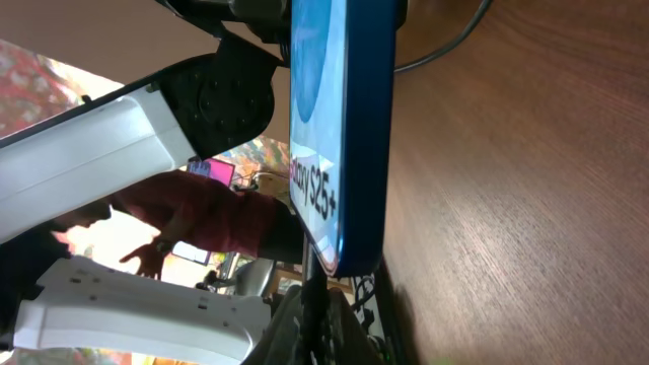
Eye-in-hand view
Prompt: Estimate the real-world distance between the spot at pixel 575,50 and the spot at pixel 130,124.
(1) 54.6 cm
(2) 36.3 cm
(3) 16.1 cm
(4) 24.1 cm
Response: 2

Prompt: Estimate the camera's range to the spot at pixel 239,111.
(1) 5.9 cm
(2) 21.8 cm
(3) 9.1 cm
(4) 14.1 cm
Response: 2

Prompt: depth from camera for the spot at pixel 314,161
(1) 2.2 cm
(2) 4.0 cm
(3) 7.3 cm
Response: 3

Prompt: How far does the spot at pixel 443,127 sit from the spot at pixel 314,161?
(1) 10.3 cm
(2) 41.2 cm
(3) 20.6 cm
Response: 2

